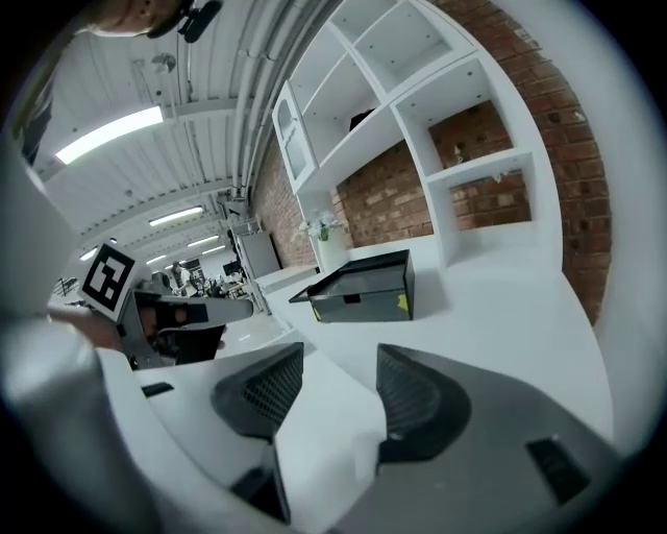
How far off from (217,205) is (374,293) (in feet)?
15.611

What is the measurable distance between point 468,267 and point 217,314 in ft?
1.624

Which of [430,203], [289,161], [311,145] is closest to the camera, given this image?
[430,203]

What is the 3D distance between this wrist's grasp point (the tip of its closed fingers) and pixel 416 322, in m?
0.185

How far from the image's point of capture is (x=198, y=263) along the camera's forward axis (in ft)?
12.503

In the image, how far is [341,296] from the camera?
0.287 meters

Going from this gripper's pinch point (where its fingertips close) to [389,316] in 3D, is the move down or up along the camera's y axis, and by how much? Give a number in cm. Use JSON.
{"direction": "down", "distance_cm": 3.0}

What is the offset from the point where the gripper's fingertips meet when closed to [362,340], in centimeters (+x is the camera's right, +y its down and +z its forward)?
(4.6, 6.2, 12.9)

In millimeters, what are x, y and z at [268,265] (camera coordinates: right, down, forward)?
(-1201, -45, 2594)

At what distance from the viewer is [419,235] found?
68.2 centimetres

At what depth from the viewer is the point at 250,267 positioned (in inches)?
96.00

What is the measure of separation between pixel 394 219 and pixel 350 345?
69.9cm

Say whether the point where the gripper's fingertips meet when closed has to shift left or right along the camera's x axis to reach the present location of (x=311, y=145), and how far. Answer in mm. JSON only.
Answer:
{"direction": "left", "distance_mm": 115}

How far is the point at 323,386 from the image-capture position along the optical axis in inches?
11.64

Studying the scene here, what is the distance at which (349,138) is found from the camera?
45.0 centimetres

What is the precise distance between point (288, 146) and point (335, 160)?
39.6 cm

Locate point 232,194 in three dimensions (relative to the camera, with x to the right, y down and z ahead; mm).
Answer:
(-2055, -1442, 2593)

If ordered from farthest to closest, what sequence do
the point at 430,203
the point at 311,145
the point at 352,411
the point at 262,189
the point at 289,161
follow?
the point at 262,189
the point at 289,161
the point at 311,145
the point at 430,203
the point at 352,411

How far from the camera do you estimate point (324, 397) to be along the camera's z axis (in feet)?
0.870

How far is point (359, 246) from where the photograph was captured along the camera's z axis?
1.038 metres

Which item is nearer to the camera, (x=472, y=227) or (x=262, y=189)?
(x=472, y=227)

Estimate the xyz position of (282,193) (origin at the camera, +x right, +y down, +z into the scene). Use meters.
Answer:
(-0.664, -0.904, 1.748)

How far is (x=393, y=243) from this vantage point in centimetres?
74.4

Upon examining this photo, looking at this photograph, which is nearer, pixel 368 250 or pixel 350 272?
pixel 350 272

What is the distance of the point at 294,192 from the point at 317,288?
72.3 cm

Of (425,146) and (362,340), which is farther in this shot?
(425,146)

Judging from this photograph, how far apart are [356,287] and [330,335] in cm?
10.5
